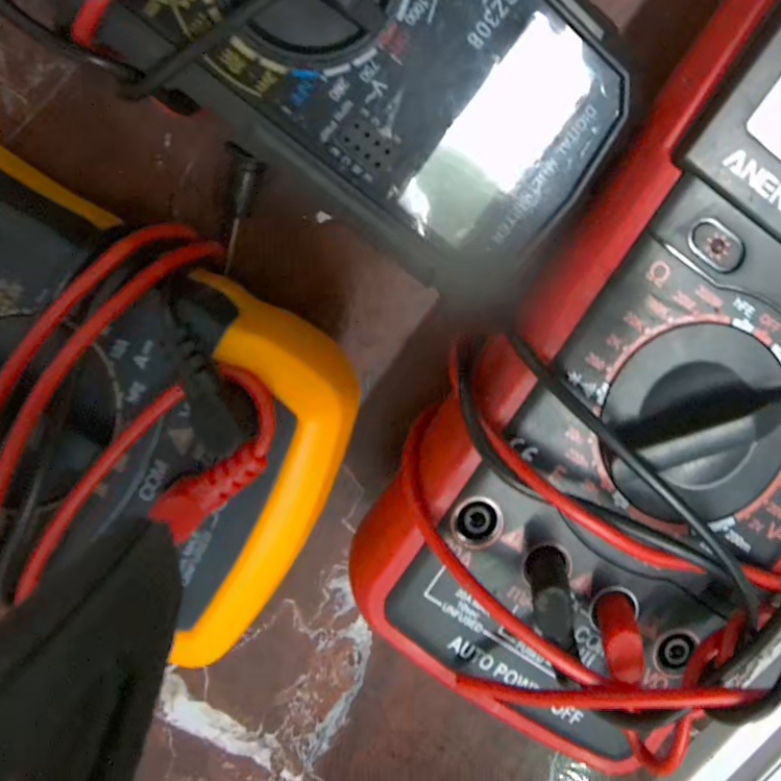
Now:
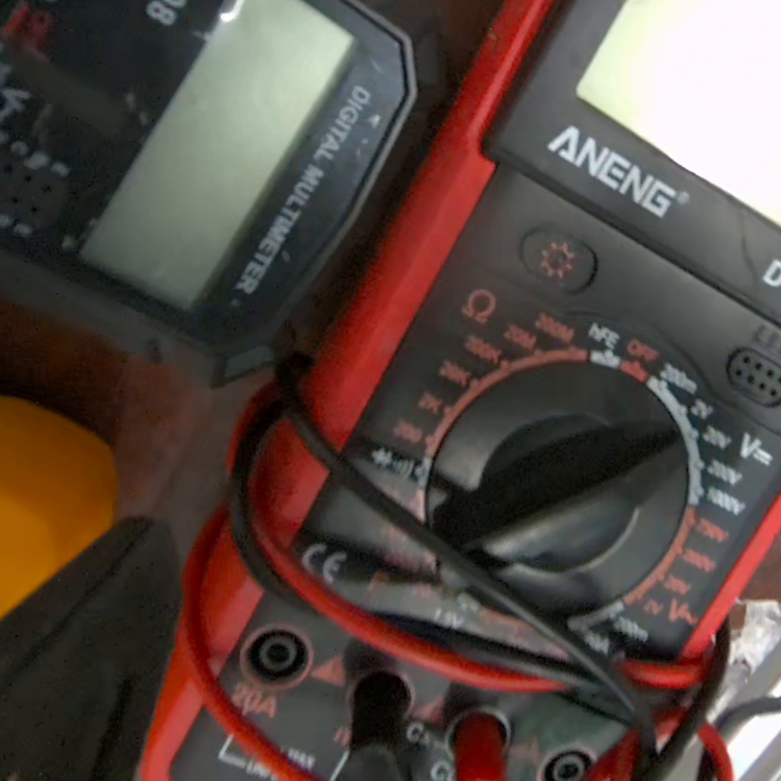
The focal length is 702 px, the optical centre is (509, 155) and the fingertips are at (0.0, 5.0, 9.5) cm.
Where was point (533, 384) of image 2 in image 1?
[688, 337]
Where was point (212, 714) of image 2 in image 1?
[430, 555]
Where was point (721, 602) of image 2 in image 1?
out of view
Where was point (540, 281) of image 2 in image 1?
[703, 260]
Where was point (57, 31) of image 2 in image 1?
[411, 46]
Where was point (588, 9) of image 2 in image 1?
[760, 70]
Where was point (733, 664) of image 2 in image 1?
out of view
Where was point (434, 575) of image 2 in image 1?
[597, 476]
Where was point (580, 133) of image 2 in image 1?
[745, 156]
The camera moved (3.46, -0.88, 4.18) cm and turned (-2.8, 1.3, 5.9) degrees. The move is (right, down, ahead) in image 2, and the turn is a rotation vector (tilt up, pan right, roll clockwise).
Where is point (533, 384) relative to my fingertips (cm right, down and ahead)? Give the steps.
Same point in image 1: (688, 337)
Lens distortion: small
With the camera's turn undone = (688, 337) rotated by (2.8, -1.3, -5.9) degrees = (685, 282)
Parallax in x = 685 - 533 = 152 px
Pixels from centre = 685 - 509 = 176 px
Depth = (focal length * move right - pixels from centre * move ahead) / parallax = (702 * 3.46 - 176 * 4.18) / 152 = (2428.92 - 735.68) / 152 = 1693.24 / 152 = 11.1 cm
Right of the camera ~ 0.4 cm
Down from the camera ~ 3.4 cm
From the fingertips = (right, down, depth) - fingertips = (0.4, 3.4, 11.1) - (0.0, 5.0, 9.5) = (0.4, -1.6, 1.6) cm
Is that point where the fingertips would close? no
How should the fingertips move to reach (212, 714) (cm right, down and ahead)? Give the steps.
Same point in image 1: (430, 555)
Lens distortion: small
With the camera's turn undone = (430, 555) rotated by (2.8, -1.3, -5.9) degrees = (455, 518)
Parallax in x = 455 - 212 = 243 px
Pixels from centre = 455 - 509 = -54 px
Depth = (focal length * move right - pixels from centre * move ahead) / parallax = (702 * 3.46 - (-54) * 4.18) / 243 = (2428.92 - (-225.72)) / 243 = 2654.64 / 243 = 10.9 cm
Right of the camera ~ -4.6 cm
Down from the camera ~ 8.2 cm
From the fingertips = (right, down, depth) - fingertips = (-4.6, 8.2, 10.9) - (0.0, 5.0, 9.5) = (-4.6, 3.2, 1.4) cm
Is that point where the fingertips would close? no
